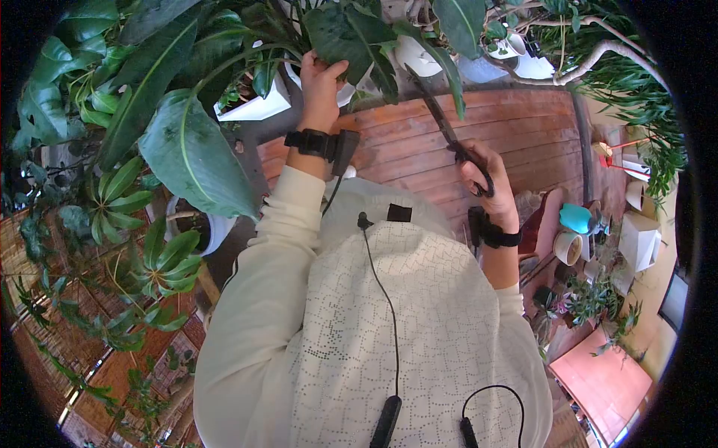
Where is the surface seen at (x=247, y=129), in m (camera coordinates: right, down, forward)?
(-0.632, -0.621, 1.323)

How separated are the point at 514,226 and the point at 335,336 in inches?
11.97

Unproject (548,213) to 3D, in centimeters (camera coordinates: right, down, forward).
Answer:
(100.8, -5.4, 79.7)

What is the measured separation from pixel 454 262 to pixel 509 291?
0.474 ft

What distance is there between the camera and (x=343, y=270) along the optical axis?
23.6cm

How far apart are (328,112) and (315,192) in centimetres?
11.7

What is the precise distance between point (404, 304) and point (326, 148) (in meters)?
0.229

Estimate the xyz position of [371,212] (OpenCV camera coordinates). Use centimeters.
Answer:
(4.4, -2.0, 36.7)

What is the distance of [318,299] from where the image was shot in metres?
0.195

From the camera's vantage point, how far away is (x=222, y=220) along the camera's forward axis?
114.1 cm

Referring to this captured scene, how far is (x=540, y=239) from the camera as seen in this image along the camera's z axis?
852 millimetres

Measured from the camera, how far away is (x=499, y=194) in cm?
26.6

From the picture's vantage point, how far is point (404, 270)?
0.846 ft

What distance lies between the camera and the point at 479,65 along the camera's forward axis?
3.037ft

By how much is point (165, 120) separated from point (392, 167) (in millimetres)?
1208

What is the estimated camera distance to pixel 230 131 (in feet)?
4.258

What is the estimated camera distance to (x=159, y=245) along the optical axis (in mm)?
529
